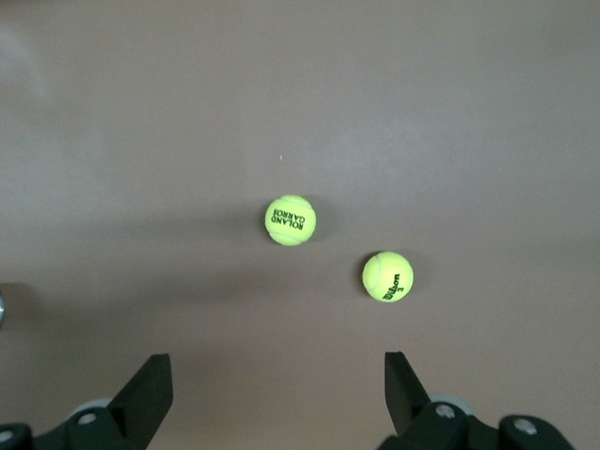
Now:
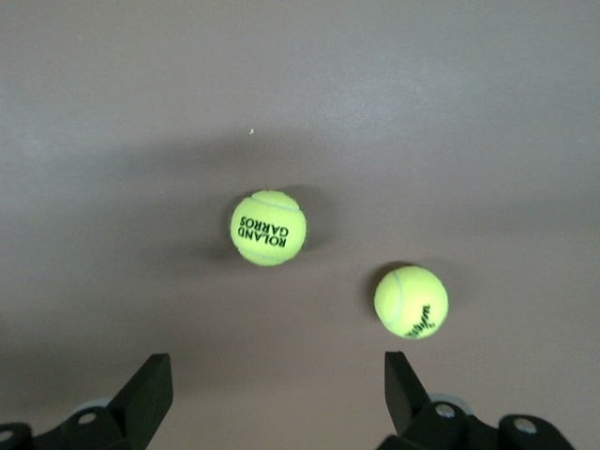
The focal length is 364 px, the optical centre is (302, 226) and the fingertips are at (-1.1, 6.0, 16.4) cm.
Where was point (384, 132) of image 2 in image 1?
[369, 161]
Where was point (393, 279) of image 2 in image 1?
[375, 259]
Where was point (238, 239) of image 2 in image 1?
[271, 224]
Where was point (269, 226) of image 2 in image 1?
[292, 215]
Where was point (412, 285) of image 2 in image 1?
[388, 261]
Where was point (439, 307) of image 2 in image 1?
[406, 277]
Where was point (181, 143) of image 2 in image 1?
[233, 164]
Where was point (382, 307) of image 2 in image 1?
[366, 278]
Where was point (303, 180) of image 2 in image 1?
[315, 191]
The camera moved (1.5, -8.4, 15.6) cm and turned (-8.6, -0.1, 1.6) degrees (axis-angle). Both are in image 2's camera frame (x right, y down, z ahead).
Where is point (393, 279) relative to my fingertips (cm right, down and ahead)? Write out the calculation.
Same point in image 1: (375, 259)
Lens distortion: small
Without the rotation = (375, 259) rotated by (8.6, 0.1, -1.6) degrees = (376, 202)
Shift in y = 202 - 279 = -77 px
Pixels from centre = 202 - 226 = -24 px
Depth = (focal length * move down - pixels from centre * move ahead) / shift = (364 * (-8.4) - (-24) * 15.6) / (-77) = (-3057.6 - (-374.4)) / (-77) = -2683.2 / (-77) = 34.8 cm
Right of the camera = (x - centre x) * depth / focal length = (393 - 302) * 34.8 / 364 = 8.7 cm
Down from the camera = (y - centre y) * depth / focal length = (279 - 226) * 34.8 / 364 = 5.1 cm
From the fingertips = (right, down, depth) - fingertips = (8.7, 5.1, 34.8) - (-1.1, 6.0, 16.4) = (9.8, -0.9, 18.4) cm
Is that point where the fingertips would close? no
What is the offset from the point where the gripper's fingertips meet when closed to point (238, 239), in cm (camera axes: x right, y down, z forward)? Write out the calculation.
Same point in image 1: (271, 224)
Lens distortion: small
Without the rotation = (271, 224) rotated by (8.6, 0.1, -1.6) degrees = (270, 170)
Shift in y = 170 - 239 = -69 px
Pixels from centre = 170 - 226 = -56 px
Depth = (focal length * move down - pixels from centre * move ahead) / shift = (364 * (-8.4) - (-56) * 15.6) / (-69) = (-3057.6 - (-873.6)) / (-69) = -2184 / (-69) = 31.7 cm
Right of the camera = (x - centre x) * depth / focal length = (238 - 302) * 31.7 / 364 = -5.6 cm
Down from the camera = (y - centre y) * depth / focal length = (239 - 226) * 31.7 / 364 = 1.1 cm
From the fingertips = (right, down, depth) - fingertips = (-5.6, 1.1, 31.7) - (-1.1, 6.0, 16.4) = (-4.5, -4.9, 15.3) cm
Is that point where the fingertips would close? no
